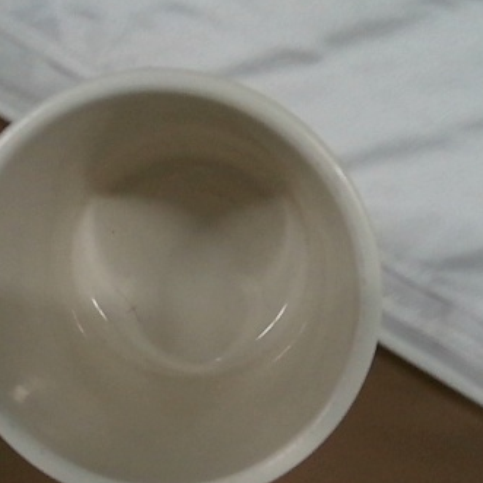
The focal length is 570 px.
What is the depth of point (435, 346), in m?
0.301
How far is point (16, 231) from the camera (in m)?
0.154
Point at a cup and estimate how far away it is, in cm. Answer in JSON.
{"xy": [159, 260], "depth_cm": 20.8}
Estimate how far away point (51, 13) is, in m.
0.302
